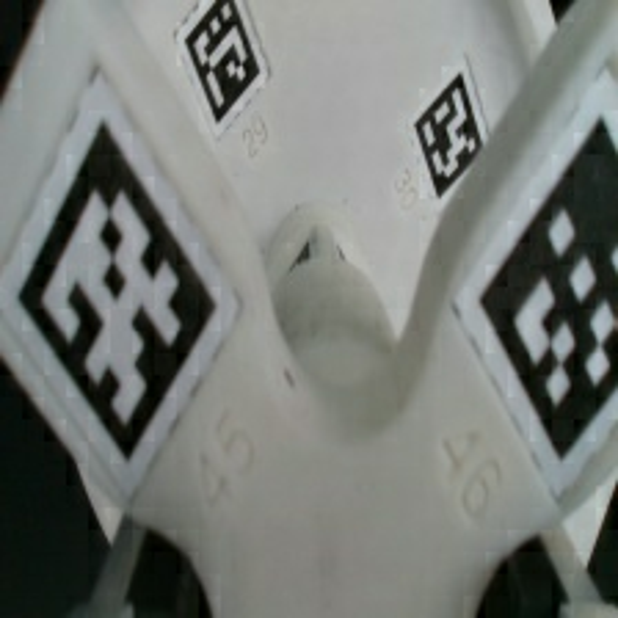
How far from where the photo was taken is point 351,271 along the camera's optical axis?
117 mm

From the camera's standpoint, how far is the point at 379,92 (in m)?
0.17

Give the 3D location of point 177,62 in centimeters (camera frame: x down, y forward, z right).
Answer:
(-5.1, 16.5, -5.1)

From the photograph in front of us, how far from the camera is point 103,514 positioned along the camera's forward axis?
181 mm

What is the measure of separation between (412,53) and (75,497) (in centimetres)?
17.9

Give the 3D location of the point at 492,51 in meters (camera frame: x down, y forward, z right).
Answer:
(-0.054, 0.166, 0.068)

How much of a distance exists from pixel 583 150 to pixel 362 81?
12.4 centimetres

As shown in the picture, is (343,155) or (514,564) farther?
(343,155)

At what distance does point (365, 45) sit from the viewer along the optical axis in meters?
0.17

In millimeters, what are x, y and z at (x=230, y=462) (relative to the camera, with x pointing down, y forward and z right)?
(12, 60, -12)

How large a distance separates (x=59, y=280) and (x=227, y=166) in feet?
0.40

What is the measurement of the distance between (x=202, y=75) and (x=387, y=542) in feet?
0.44

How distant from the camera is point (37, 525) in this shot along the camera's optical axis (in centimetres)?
19.8

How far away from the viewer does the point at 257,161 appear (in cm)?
17.1

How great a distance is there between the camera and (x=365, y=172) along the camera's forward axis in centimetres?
17.3

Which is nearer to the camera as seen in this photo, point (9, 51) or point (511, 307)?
point (511, 307)

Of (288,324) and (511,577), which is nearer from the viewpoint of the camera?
(511,577)

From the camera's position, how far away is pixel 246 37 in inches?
6.45

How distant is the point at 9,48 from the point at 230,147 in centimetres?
8.5

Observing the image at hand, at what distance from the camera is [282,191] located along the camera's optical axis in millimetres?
174

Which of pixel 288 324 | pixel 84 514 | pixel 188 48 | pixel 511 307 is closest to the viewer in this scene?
pixel 511 307

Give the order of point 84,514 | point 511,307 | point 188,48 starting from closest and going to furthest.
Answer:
1. point 511,307
2. point 188,48
3. point 84,514

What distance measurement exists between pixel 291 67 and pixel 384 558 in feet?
0.41
